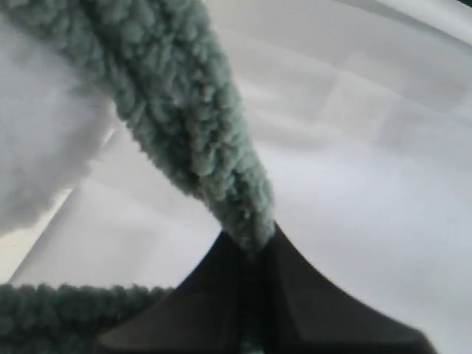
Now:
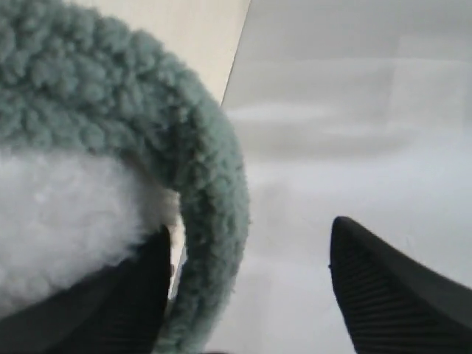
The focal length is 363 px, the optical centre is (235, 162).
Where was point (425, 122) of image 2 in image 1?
[346, 133]
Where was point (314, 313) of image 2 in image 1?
hidden
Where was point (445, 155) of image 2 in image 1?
[353, 166]
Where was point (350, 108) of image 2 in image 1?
[288, 100]
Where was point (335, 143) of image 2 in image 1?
[264, 128]
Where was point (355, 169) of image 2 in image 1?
[275, 157]
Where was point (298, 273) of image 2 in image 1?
[193, 239]
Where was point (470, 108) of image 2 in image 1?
[385, 132]
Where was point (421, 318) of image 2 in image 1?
on the gripper
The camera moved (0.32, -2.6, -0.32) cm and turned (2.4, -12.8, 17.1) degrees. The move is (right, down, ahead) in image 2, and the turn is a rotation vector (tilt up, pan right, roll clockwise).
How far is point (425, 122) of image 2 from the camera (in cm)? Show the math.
Same point in image 1: (346, 133)
Lens distortion: small
Corrected for the turn = (346, 133) rotated by (-2.4, 12.8, -17.1) degrees = (428, 99)
Shift in y = 99 - 122 = -23 px
Pixels from centre = 99 - 162 = -63 px
Depth = (focal length × move down - pixels from centre × move ahead) / shift = (363 × (-2.6) - (-63) × (-0.32)) / (-23) = (-943.8 - 20.16) / (-23) = -963.96 / (-23) = 41.9 cm
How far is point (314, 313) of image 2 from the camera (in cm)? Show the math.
Same point in image 1: hidden, so can't triangulate
Estimated depth ≈ 40.5 cm
